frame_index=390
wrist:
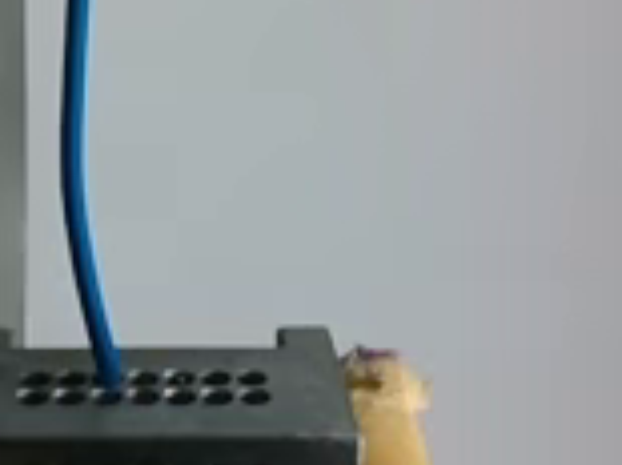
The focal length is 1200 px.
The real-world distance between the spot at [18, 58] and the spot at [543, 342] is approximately 1.0 m.
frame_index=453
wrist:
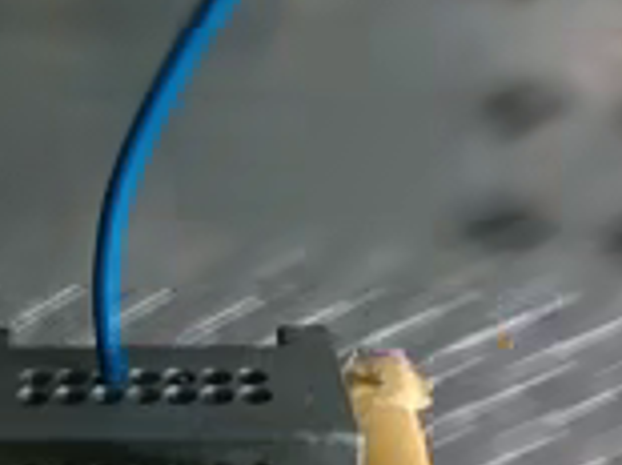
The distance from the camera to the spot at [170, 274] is 0.3 m.
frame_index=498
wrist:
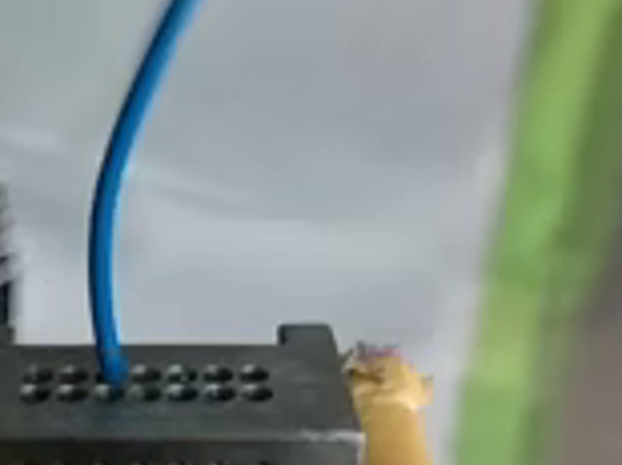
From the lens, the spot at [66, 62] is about 0.5 m away.
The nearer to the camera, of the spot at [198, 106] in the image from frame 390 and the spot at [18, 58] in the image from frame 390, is the spot at [18, 58] in the image from frame 390.
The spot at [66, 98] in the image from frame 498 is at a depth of 0.6 m.
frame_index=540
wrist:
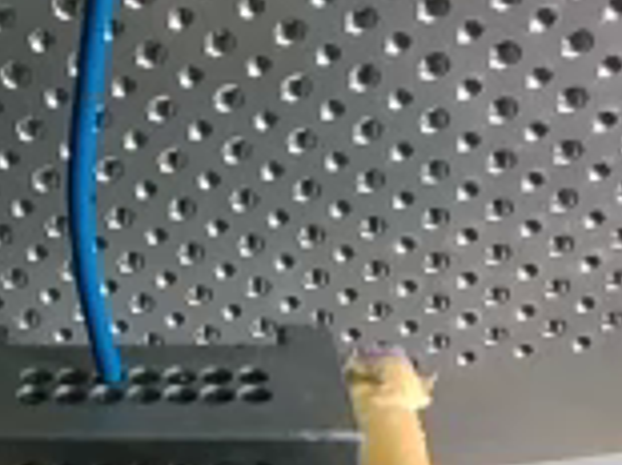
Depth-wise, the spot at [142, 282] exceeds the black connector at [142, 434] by 0.3 m.
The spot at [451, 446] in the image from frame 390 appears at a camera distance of 1.3 m.
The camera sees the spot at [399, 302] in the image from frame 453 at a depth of 0.3 m.
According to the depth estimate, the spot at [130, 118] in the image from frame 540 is 0.4 m from the camera.
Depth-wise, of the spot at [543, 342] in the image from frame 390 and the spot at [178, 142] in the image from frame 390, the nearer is the spot at [178, 142] in the image from frame 390.
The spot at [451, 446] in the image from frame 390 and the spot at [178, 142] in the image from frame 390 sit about 0.4 m from each other.
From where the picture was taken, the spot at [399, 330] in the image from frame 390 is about 1.2 m away.
